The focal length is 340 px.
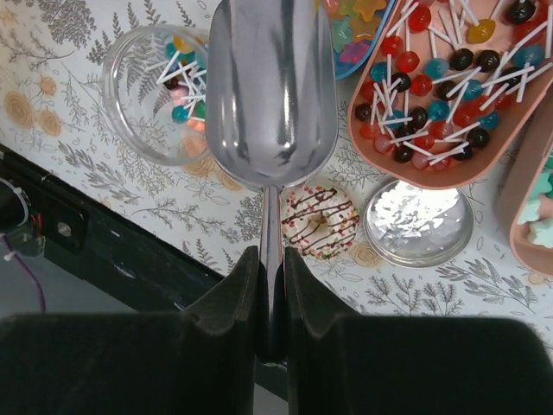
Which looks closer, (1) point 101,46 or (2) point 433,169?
(2) point 433,169

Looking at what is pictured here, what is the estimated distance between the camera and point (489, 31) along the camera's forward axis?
0.691 feet

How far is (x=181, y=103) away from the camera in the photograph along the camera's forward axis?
281mm

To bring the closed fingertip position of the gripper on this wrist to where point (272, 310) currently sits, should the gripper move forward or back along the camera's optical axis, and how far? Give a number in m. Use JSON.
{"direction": "back", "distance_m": 0.036}

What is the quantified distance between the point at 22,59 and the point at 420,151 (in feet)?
1.279

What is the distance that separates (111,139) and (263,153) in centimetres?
27.8

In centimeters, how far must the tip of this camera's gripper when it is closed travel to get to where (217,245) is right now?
22.6

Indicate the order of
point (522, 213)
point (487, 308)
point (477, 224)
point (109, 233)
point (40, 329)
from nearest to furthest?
point (40, 329), point (522, 213), point (477, 224), point (487, 308), point (109, 233)

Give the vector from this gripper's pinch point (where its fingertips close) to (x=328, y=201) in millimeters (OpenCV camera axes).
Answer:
(44, -28, 127)

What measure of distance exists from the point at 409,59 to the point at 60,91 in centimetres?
33.1

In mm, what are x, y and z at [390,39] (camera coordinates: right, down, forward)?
(76, -116, 227)

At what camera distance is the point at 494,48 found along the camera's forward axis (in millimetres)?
221

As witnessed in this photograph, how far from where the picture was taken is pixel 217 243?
36.4cm

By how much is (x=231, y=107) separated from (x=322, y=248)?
18.5 cm

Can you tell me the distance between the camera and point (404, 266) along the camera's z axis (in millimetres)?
311

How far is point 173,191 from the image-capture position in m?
0.353

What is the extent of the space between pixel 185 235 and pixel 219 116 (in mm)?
259

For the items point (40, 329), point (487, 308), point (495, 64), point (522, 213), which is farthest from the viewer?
point (487, 308)

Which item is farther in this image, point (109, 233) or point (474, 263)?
point (109, 233)

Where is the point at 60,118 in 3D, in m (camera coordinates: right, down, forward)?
(-0.230, -0.098, 0.357)

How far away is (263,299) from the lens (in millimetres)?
115

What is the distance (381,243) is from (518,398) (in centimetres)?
29.1

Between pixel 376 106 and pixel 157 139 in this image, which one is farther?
pixel 157 139

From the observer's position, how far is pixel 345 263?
1.081ft

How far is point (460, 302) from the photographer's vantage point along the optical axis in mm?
311

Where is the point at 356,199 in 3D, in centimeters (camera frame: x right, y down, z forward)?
(7.0, -1.1, 30.0)

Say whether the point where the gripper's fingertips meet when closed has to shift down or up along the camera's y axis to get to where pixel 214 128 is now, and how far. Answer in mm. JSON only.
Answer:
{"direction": "up", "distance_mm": 52}
